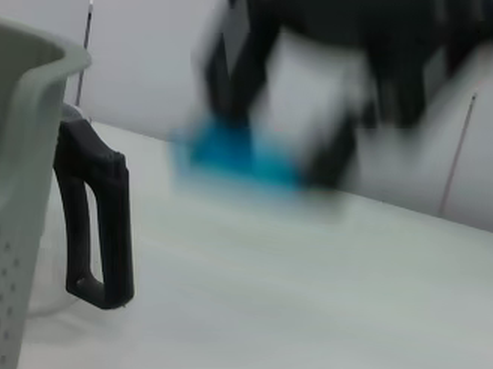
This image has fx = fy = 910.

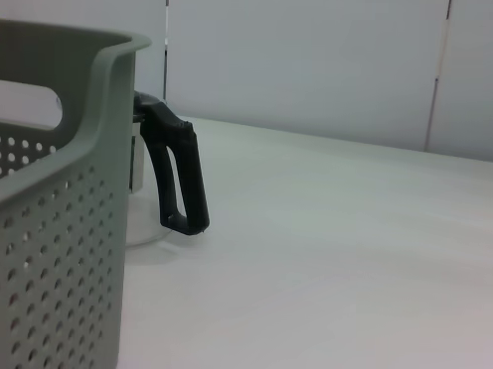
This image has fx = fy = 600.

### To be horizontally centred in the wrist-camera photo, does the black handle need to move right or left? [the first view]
right

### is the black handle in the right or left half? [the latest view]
left

